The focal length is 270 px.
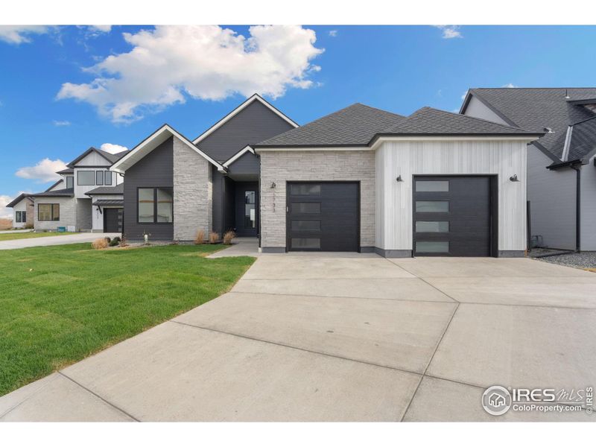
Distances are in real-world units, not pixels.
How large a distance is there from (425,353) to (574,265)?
7564mm

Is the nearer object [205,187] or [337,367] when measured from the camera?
[337,367]

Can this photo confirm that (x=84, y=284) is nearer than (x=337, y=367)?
No

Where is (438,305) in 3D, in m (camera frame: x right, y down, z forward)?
(2.13, 1.25, 4.04)

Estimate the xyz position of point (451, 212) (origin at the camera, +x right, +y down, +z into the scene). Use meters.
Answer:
(4.98, -0.35, 8.66)

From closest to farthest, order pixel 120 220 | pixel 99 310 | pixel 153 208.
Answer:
pixel 99 310
pixel 153 208
pixel 120 220

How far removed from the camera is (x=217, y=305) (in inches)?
161

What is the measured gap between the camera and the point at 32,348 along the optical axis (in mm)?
2756

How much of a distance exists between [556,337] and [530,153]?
11.7 m

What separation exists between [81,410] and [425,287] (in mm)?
5029

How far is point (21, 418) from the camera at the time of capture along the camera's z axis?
1.88 meters

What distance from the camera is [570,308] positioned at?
12.8ft

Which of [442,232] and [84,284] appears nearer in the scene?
[84,284]

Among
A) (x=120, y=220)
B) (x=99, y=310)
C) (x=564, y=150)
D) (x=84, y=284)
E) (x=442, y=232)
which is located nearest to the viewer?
(x=99, y=310)

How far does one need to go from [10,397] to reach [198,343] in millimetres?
1422

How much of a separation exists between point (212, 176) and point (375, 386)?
1284cm

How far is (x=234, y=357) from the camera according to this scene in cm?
259

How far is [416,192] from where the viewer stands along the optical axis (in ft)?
28.3

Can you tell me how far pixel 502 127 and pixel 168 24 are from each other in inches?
378

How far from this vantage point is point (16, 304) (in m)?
4.16

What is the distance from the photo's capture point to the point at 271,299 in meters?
4.37

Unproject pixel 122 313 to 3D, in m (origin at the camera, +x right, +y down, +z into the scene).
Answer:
(-2.42, 1.24, 3.67)

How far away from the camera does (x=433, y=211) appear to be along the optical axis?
28.3 feet
